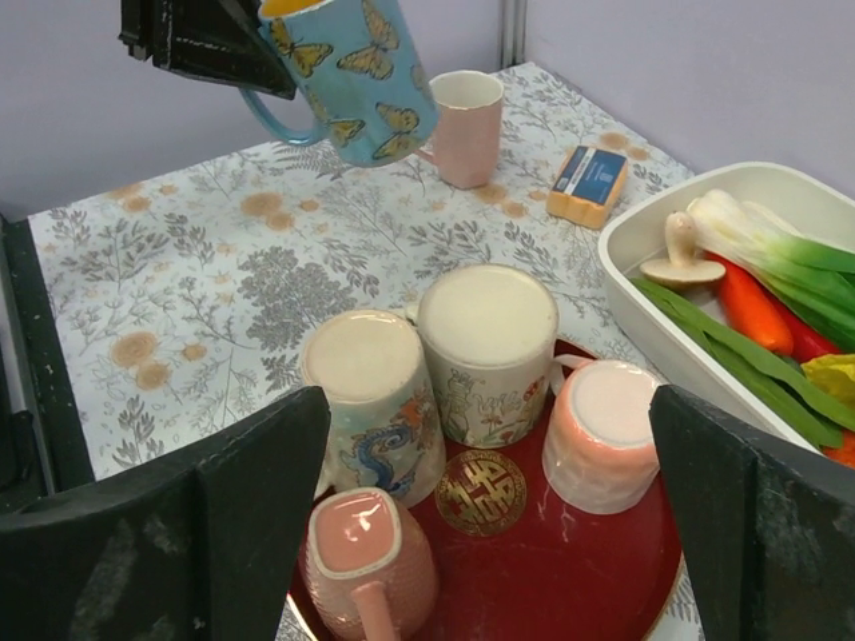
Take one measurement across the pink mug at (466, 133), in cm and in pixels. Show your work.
Actual size ≈ 12.8 cm
Endpoints: (466, 71), (466, 188)
Size in pixels = 188 − 71 = 117 px
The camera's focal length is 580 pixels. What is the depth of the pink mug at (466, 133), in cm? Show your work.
Depth = focal length × actual size ÷ size in pixels = 580 × 12.8 ÷ 117 = 63.5 cm
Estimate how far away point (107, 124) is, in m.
0.67
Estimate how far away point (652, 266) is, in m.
0.56
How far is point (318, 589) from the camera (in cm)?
31.9
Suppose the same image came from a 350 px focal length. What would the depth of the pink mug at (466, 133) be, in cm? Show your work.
Depth = focal length × actual size ÷ size in pixels = 350 × 12.8 ÷ 117 = 38.3 cm
